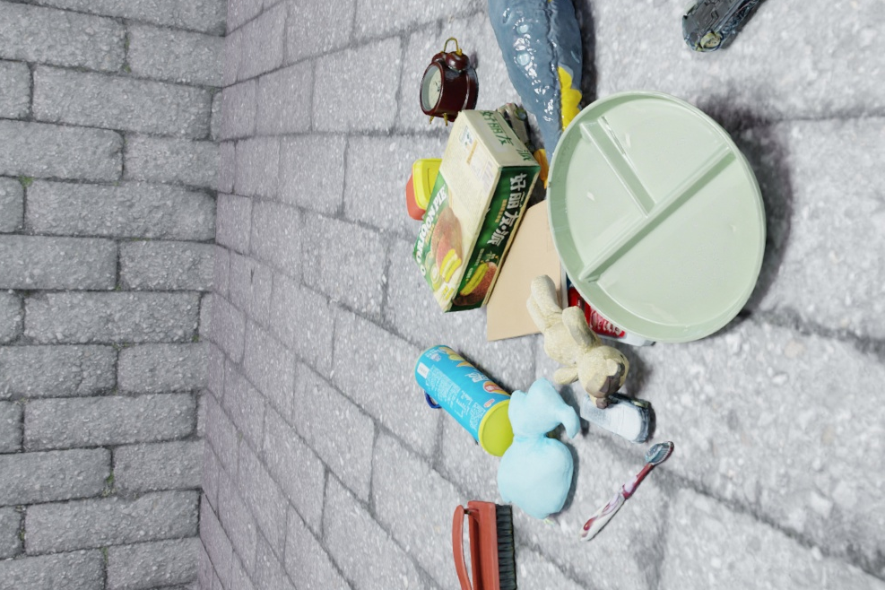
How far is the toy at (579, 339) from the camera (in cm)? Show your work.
Endpoints: (530, 285), (623, 384)
True size ~ 13.8 cm
Apparent size = sqrt((623 - 530)**2 + (384 - 285)**2) = 136 px
Focal length ~ 820 px
Depth = focal length * true size / apparent size = 820 * 13.8 / 136 = 83.2 cm
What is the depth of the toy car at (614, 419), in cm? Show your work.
Endpoints: (577, 401), (652, 426)
True size ~ 7.9 cm
Apparent size = sqrt((652 - 577)**2 + (426 - 401)**2) = 79 px
Depth = focal length * true size / apparent size = 820 * 7.9 / 79 = 82.0 cm
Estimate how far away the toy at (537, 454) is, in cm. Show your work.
Endpoints: (550, 381), (527, 515)
True size ~ 15.2 cm
Apparent size = sqrt((550 - 527)**2 + (515 - 381)**2) = 136 px
Depth = focal length * true size / apparent size = 820 * 15.2 / 136 = 91.6 cm
